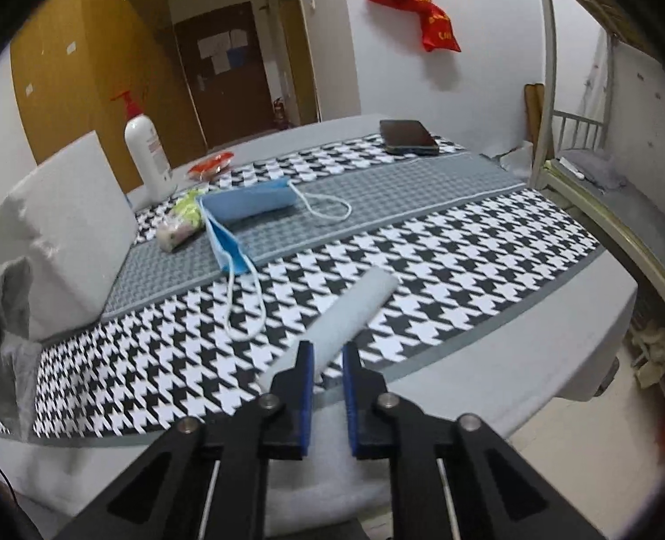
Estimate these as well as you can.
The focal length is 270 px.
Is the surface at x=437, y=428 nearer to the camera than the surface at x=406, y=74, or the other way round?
surface at x=437, y=428
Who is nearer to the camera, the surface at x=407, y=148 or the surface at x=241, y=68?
surface at x=407, y=148
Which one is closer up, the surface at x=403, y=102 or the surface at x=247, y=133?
surface at x=403, y=102
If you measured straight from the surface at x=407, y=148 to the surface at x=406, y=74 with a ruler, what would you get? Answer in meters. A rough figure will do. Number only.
1.19
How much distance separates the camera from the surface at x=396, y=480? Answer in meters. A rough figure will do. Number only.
0.05
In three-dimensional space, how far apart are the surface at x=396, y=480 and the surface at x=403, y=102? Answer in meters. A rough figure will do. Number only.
1.55
